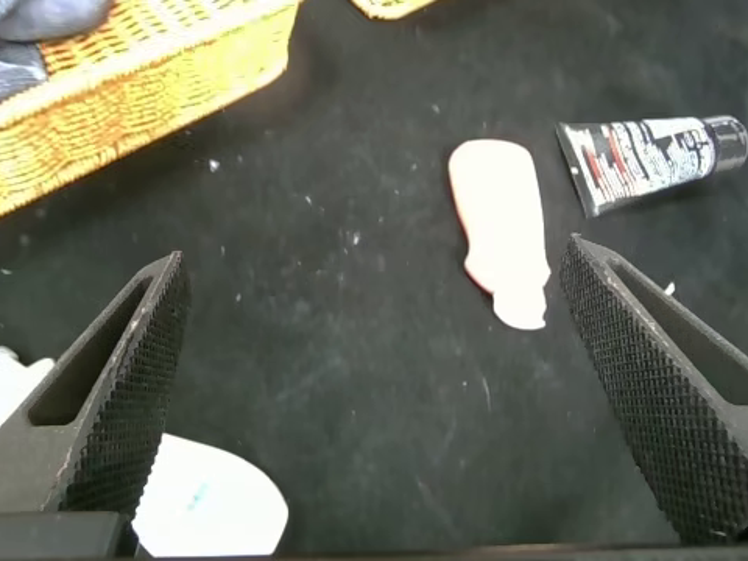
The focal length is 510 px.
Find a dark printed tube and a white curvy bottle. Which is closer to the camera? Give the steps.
Dark printed tube: at (633, 158), depth ≈ 35.3 cm
White curvy bottle: at (491, 165), depth ≈ 30.4 cm
Compare the depths: 30.4 < 35.3
Answer: white curvy bottle
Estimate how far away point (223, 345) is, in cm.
24.8
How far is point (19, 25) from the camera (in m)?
0.233
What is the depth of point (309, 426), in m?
0.247
